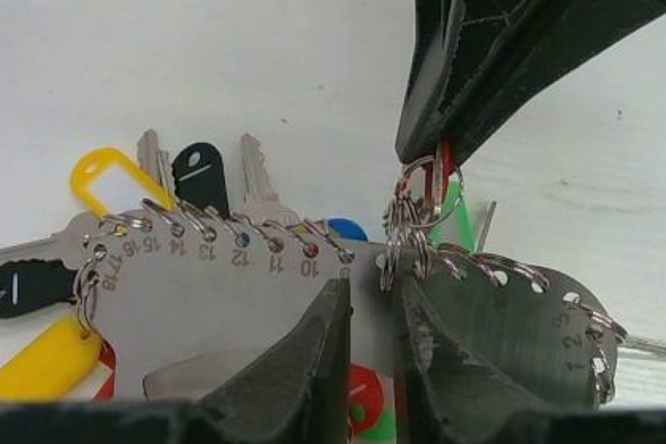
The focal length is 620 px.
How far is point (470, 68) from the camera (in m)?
0.114
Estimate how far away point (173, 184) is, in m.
0.222
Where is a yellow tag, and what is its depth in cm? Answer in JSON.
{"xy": [107, 179], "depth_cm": 22.4}
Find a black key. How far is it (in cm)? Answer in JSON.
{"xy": [22, 287], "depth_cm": 20.1}
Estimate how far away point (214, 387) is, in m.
0.168
